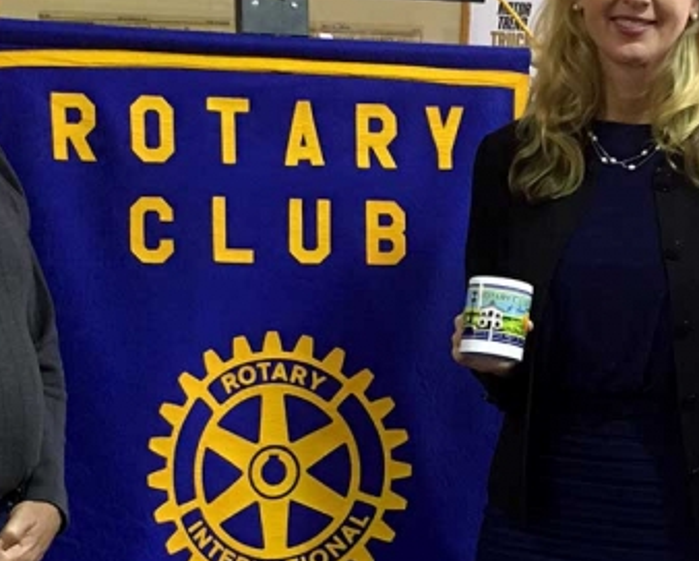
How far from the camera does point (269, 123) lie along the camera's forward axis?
2049 millimetres

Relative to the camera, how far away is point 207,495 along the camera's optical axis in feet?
6.68

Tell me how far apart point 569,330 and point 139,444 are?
785 millimetres

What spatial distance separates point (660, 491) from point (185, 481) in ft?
2.70

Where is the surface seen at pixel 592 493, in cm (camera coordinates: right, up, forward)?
(34, -30, 164)

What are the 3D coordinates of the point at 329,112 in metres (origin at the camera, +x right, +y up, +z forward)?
(-0.03, 0.28, 2.06)

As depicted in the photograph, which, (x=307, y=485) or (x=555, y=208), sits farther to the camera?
(x=307, y=485)

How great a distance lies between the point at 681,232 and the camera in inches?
63.3

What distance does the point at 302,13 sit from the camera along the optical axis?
210 cm

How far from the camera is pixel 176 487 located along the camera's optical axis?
6.66 ft

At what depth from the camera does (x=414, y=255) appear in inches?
81.9

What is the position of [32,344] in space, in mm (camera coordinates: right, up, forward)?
(-439, -90, 1683)

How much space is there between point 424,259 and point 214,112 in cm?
43

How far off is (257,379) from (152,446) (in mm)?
208

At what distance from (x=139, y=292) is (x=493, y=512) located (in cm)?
70

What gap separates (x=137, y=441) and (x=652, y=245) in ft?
3.03

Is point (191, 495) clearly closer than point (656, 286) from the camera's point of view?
No

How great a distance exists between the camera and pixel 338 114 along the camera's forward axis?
206cm

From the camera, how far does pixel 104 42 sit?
2.00m

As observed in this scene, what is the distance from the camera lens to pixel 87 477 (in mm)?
2012

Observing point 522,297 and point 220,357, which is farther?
point 220,357
